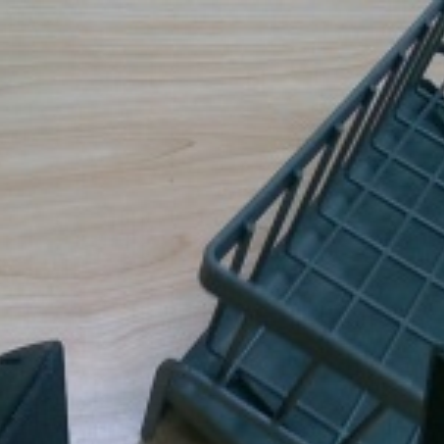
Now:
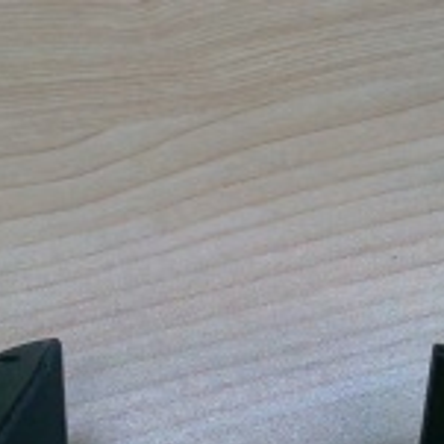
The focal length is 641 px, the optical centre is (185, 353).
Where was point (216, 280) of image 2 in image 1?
out of view
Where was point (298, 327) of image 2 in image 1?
out of view
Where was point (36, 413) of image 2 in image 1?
on the gripper
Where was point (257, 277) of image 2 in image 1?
out of view
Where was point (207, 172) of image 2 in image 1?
out of view
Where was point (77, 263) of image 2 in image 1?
out of view
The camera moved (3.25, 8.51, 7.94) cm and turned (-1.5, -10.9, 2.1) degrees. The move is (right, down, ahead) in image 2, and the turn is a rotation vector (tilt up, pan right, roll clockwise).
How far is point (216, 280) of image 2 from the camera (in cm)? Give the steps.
In image 1: out of view, so can't triangulate
Depth ~ 12.9 cm
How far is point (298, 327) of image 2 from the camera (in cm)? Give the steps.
In image 1: out of view, so can't triangulate
Depth ~ 12.4 cm
